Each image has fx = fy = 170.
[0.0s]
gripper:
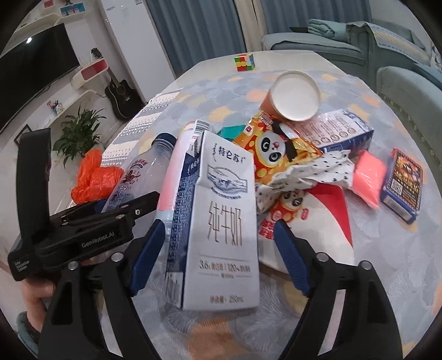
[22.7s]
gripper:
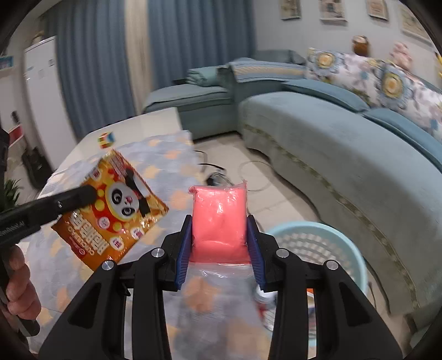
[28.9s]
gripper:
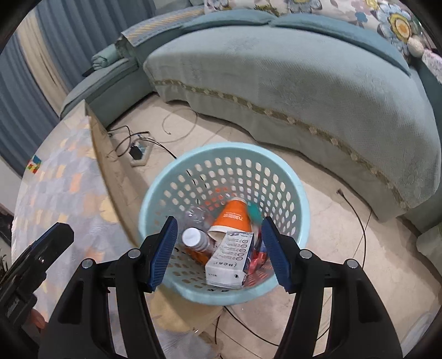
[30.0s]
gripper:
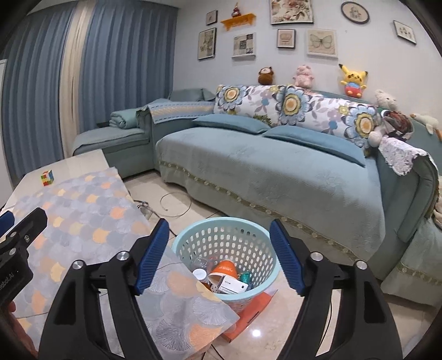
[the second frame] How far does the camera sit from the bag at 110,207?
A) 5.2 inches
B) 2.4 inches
A
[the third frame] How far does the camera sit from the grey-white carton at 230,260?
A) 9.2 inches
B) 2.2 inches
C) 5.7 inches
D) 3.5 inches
A
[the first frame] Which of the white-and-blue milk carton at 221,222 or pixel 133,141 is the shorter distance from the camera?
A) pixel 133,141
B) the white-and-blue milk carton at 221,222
B
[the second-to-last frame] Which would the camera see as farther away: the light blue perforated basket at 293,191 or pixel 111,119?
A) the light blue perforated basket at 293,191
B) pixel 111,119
B
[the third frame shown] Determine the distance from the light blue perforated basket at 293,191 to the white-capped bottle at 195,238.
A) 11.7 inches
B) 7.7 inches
B
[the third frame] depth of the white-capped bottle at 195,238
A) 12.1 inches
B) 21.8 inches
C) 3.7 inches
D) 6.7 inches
A
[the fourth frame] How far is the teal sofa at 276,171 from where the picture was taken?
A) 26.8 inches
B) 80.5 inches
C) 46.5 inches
A
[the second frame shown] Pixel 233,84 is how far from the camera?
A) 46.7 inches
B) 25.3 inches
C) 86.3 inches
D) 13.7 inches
A
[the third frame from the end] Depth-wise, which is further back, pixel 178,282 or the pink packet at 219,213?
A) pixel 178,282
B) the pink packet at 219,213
B
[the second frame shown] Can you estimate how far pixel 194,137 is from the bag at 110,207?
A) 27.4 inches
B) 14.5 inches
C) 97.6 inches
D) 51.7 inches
D
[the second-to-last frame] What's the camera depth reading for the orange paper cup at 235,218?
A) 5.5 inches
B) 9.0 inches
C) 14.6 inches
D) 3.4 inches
C
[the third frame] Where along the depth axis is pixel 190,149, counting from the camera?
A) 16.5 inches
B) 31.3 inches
B
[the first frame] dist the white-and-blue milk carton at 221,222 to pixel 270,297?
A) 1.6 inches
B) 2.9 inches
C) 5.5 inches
B
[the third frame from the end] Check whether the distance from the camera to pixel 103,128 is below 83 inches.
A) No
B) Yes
B
